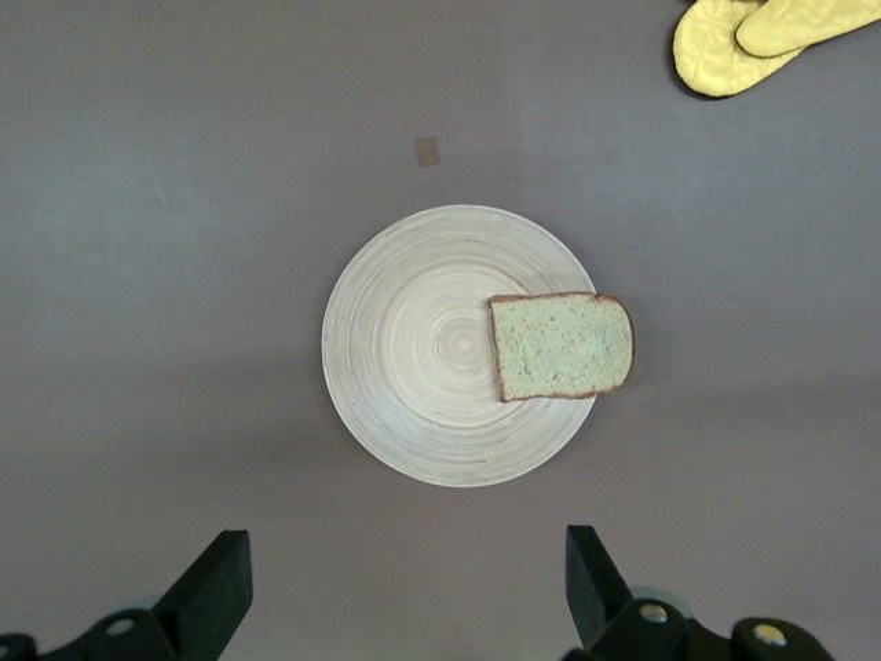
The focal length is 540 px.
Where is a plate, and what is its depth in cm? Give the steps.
Position in the image: (408, 358)
Opposite edges: (458, 205), (458, 486)
Apparent span = 486 - 205 = 281 px
Actual span ~ 30.0 cm
Distance from the camera = focal length * actual span / apparent span = 540 * 30.0 / 281 = 57.7 cm
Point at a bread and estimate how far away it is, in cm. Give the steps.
Position in the image: (565, 344)
Opposite edges: (496, 348), (634, 342)
Apparent span = sqrt((634 - 496)**2 + (348 - 342)**2) = 138 px
Actual span ~ 13.9 cm
Distance from the camera = focal length * actual span / apparent span = 540 * 13.9 / 138 = 54.4 cm
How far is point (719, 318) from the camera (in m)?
0.587
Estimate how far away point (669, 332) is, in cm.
59.2
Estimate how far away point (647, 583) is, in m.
0.638
